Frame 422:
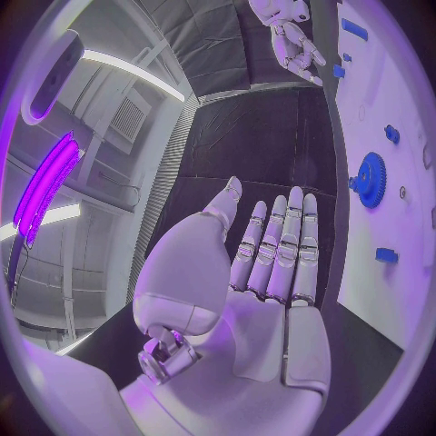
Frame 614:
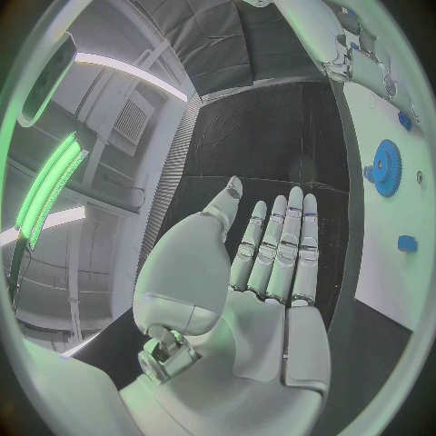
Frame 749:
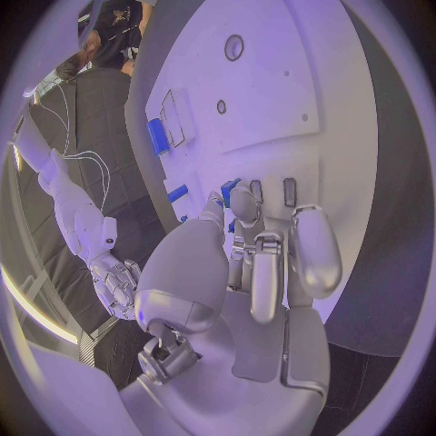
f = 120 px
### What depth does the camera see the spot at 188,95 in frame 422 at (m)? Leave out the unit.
1.53

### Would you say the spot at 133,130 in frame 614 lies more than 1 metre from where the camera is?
yes

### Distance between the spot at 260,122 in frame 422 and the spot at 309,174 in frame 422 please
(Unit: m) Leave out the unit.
0.49

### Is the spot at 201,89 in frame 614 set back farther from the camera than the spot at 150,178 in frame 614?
no

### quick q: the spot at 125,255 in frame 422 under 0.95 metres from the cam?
no

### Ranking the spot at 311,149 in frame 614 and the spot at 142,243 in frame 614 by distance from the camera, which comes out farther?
spot at 142,243 in frame 614

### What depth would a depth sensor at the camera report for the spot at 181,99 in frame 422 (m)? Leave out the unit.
1.52

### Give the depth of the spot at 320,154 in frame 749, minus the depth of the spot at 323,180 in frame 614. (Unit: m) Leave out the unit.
-0.43

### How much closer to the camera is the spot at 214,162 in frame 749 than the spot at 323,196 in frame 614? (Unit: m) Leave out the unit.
0.33

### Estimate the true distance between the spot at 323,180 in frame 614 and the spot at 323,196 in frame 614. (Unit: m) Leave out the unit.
0.08

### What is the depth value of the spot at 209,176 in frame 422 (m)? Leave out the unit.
0.93

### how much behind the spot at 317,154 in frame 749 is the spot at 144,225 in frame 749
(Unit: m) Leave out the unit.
0.96

